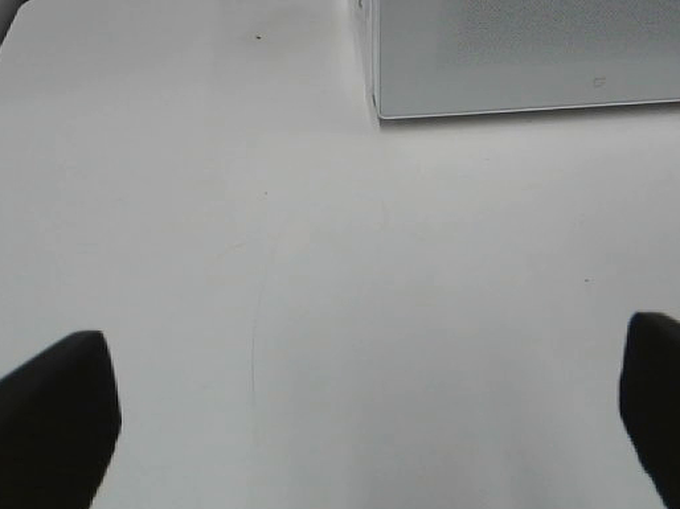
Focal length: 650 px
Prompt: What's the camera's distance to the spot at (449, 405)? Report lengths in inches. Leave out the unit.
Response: 15.4

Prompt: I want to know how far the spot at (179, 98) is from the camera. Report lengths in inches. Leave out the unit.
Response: 23.2

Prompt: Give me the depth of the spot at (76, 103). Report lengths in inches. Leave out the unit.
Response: 23.3

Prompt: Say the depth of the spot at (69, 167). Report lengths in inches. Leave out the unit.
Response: 21.3

